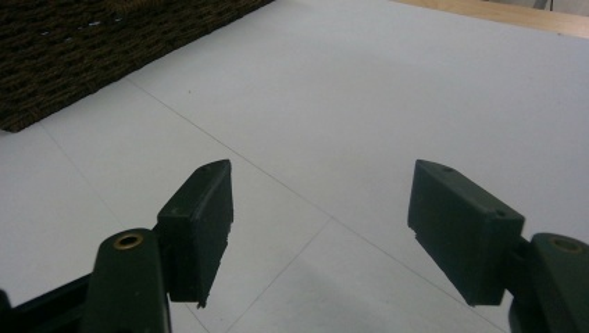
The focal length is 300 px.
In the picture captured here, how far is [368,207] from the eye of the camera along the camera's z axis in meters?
0.189

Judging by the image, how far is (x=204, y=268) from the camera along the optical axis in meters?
0.074

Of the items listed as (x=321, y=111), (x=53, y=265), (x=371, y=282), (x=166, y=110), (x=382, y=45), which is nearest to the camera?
(x=371, y=282)

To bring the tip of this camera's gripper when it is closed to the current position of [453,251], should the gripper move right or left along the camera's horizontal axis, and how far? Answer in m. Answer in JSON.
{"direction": "right", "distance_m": 0.034}

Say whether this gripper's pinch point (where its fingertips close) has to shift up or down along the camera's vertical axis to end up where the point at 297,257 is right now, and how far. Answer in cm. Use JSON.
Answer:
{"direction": "down", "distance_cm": 4.6}

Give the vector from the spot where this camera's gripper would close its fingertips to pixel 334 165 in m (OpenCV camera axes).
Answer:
(0.020, -0.007, 0.102)

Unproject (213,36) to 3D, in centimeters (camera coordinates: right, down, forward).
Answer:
(-10.0, -16.0, 37.1)

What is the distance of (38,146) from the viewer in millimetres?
268

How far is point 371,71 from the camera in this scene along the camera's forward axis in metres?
0.285

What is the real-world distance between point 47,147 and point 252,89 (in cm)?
18.8

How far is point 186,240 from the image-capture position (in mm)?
69

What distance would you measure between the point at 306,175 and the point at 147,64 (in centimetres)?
25.2

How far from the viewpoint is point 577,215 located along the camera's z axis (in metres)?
0.169

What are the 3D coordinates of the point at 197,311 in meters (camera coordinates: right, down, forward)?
(-0.051, 0.077, 0.158)

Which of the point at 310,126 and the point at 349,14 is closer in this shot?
the point at 310,126

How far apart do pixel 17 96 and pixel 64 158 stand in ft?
0.279

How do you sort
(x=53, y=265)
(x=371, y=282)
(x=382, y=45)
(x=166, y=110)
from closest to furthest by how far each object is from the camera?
1. (x=371, y=282)
2. (x=53, y=265)
3. (x=166, y=110)
4. (x=382, y=45)

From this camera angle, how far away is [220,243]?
8.7 cm

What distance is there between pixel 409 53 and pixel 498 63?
0.078 m

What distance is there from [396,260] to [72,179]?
24.4 cm

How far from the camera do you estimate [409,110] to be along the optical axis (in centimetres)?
24.3

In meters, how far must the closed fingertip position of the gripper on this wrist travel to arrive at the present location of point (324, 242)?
0.075

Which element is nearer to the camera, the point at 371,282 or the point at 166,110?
the point at 371,282

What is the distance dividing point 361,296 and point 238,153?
0.135 m

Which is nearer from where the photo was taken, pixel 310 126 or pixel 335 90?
pixel 310 126

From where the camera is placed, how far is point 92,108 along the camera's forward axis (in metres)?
0.297

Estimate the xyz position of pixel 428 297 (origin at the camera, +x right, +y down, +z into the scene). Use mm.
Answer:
(67, 66, 150)
